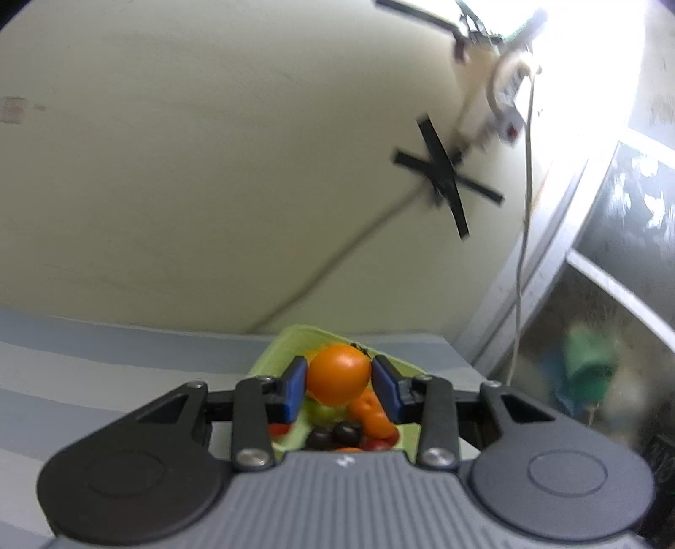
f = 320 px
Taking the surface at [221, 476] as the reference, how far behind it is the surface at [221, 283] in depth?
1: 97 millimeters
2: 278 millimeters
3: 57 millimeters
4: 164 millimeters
2
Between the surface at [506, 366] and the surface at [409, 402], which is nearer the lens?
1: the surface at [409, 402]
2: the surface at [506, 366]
1
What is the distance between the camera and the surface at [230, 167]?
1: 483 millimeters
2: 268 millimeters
2
